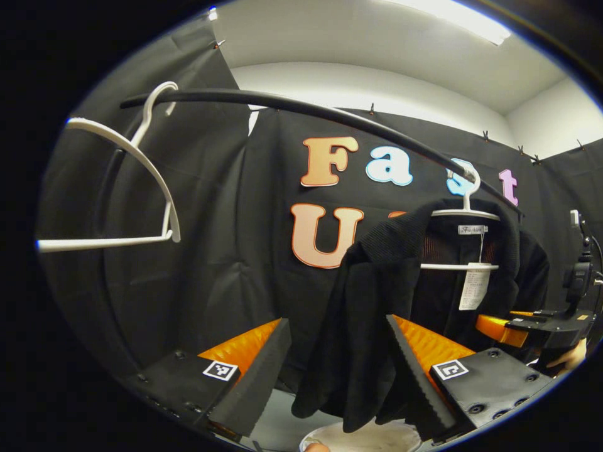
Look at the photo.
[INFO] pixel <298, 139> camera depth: 108.2 cm
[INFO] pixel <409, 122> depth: 102.1 cm
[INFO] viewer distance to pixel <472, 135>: 77.5 cm
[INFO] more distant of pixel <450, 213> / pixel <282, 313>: pixel <282, 313>
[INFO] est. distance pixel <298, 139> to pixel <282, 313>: 109.2 cm
